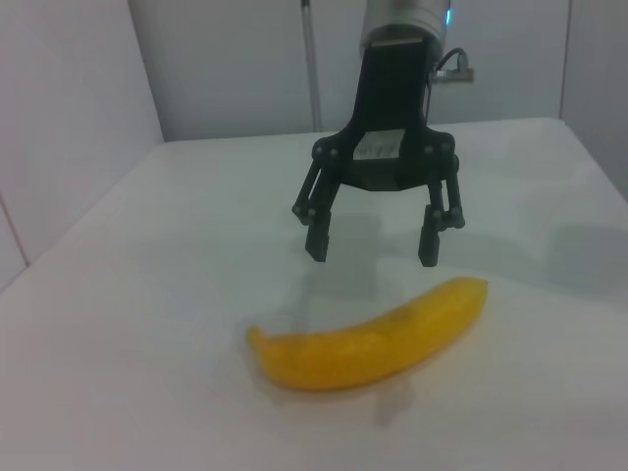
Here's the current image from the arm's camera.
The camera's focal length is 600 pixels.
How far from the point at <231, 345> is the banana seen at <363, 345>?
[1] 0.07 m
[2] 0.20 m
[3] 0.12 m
3
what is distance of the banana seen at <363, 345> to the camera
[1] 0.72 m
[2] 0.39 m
2
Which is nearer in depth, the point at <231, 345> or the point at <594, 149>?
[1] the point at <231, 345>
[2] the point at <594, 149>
1
